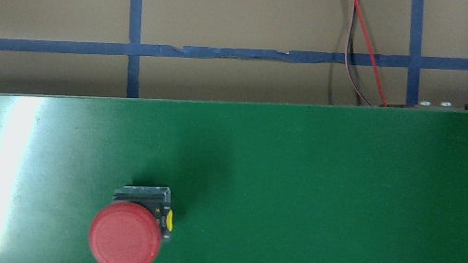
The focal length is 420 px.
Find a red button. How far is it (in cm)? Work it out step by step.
Position in the image: (126, 236)
Edges: (89, 237), (161, 237)
Size in pixels = 161 - 89 = 72 px
Actual size ~ 4.1 cm
Distance from the camera = focal length * actual size / size in pixels = 420 * 4.1 / 72 = 23.9 cm
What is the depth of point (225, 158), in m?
0.293
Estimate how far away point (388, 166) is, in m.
0.292
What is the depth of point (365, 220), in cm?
29.4
